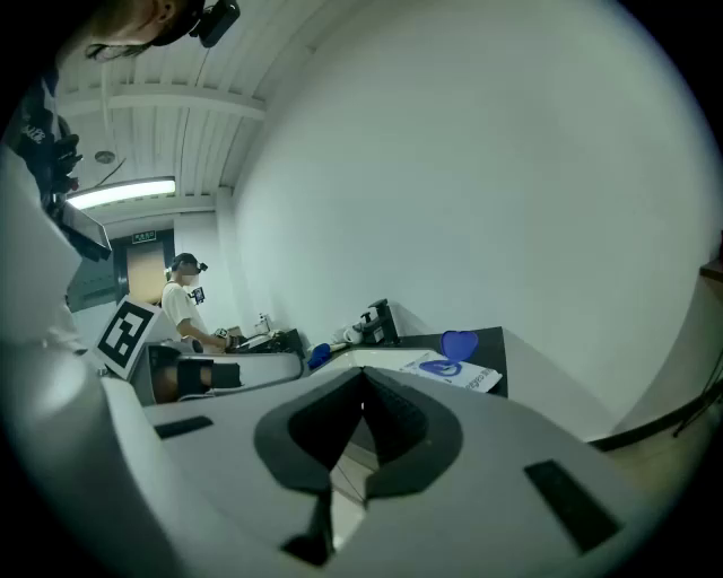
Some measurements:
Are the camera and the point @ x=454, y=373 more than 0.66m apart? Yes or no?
No.
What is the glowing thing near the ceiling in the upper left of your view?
It is a long white light fixture.
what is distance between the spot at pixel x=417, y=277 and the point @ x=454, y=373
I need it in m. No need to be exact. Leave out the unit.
0.37
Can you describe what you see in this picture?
I see a wide fisheye view of a white-walled room, with my dark gripper jaws in front, a table holding a blue heart-shaped item and other objects, and a person in a cap working in the background.
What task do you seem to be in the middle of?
It isn't clear, but the gripper is being held near a table of items and doesn't appear to be holding anything.
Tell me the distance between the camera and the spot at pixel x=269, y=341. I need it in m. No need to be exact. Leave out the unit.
1.04
